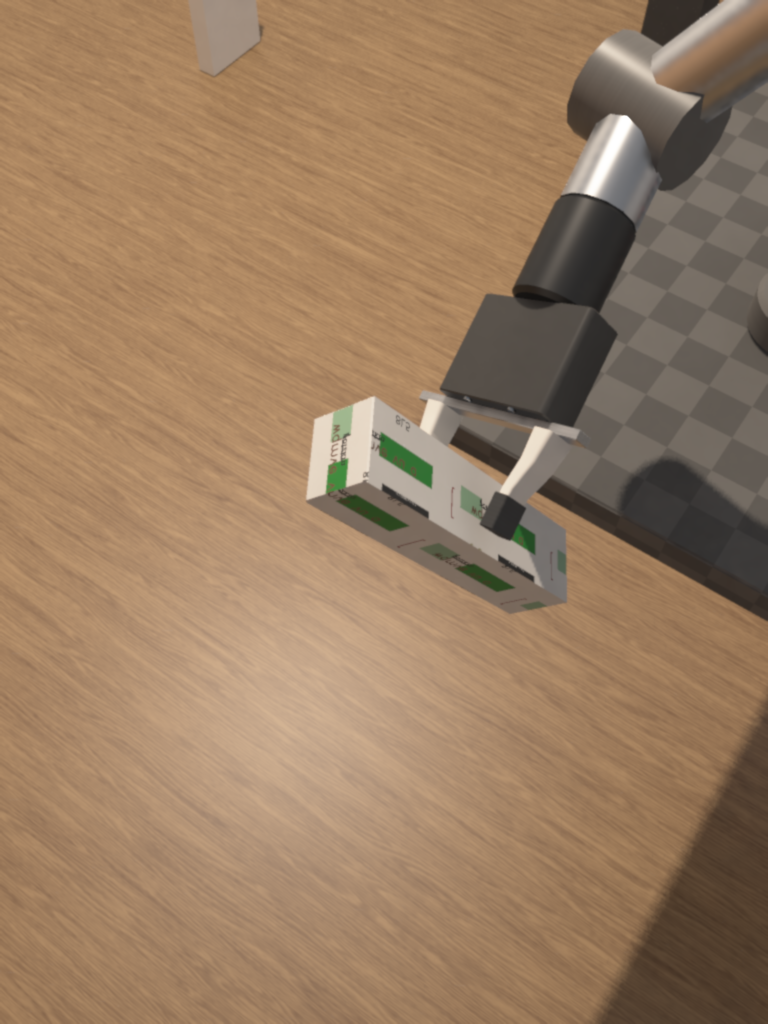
Out of the box seen at x=431, y=507 and pixel x=571, y=65, which one is the farther away?
Answer:
pixel x=571, y=65
Out of pixel x=409, y=542 and pixel x=695, y=566, which one is the farther away?
Answer:
pixel x=695, y=566
Out of pixel x=125, y=967 and pixel x=568, y=257, which one is the farther away?
Answer:
pixel x=125, y=967
Out of pixel x=719, y=405 and pixel x=170, y=72, which one is the farther away?
Answer:
pixel x=170, y=72
Can you estimate how far the box seen at x=431, y=507 is from pixel x=170, y=72?
Answer:
around 206.6 cm
